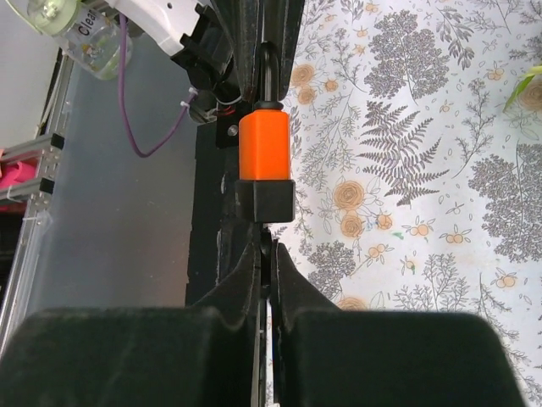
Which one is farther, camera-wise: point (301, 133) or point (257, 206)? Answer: Point (301, 133)
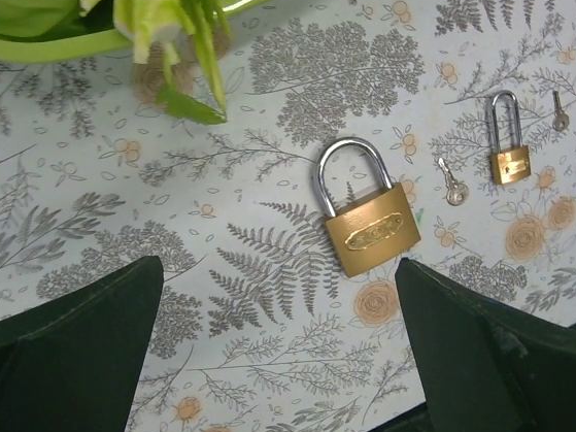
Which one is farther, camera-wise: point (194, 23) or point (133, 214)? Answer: Point (133, 214)
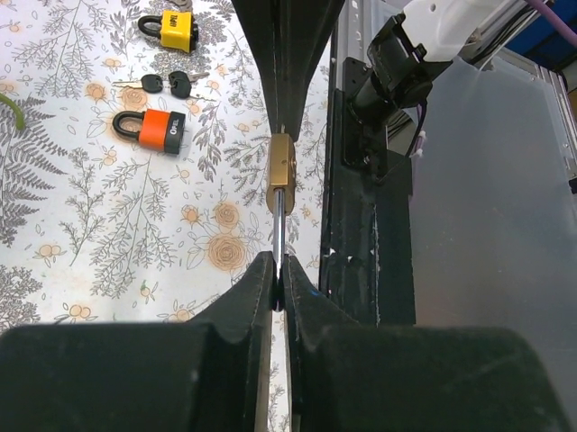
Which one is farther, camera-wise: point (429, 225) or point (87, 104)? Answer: Point (429, 225)
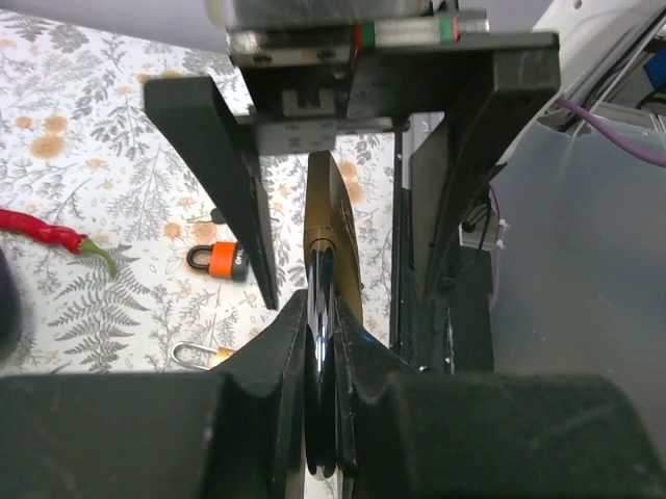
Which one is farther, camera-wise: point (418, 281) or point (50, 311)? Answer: Point (50, 311)
